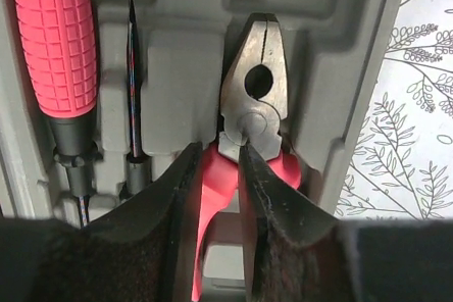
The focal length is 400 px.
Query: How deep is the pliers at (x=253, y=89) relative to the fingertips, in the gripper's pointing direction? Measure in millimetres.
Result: 10 mm
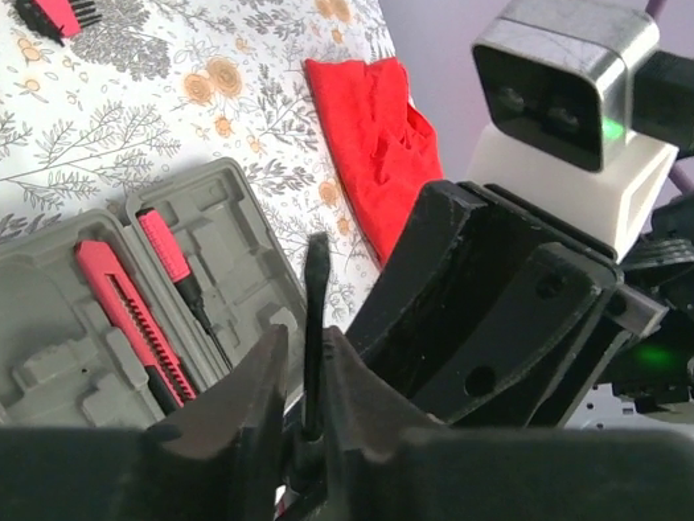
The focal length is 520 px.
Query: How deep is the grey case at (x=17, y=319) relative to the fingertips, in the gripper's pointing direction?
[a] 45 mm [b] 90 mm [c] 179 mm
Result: [b] 90 mm
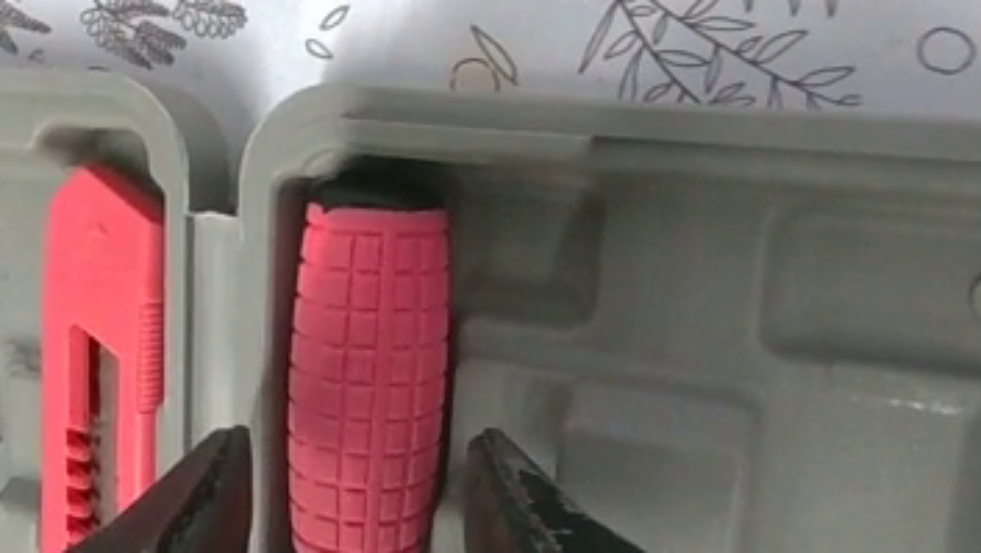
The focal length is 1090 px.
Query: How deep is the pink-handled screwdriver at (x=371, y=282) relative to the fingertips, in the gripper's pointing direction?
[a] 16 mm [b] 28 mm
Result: [a] 16 mm
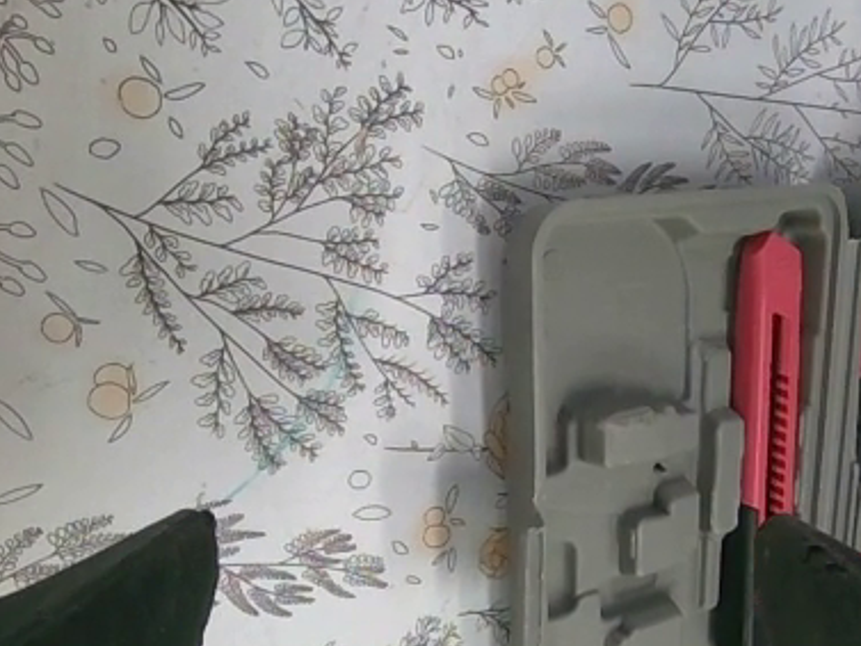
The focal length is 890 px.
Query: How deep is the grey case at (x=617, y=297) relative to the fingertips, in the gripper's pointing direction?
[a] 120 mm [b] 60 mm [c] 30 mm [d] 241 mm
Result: [a] 120 mm
